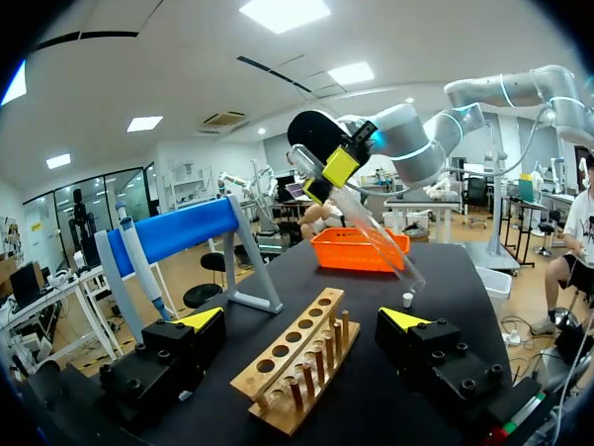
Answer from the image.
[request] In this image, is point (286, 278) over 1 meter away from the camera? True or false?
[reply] False.
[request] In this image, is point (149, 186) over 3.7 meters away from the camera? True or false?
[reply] True.
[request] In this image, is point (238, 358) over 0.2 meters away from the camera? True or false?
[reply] True.
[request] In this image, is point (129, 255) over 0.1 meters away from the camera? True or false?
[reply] True.
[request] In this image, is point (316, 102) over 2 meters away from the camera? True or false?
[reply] True.
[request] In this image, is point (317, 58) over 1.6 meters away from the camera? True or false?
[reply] True.
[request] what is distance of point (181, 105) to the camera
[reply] Roughly 2.65 meters.
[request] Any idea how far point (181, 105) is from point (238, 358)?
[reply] Roughly 3.66 meters.
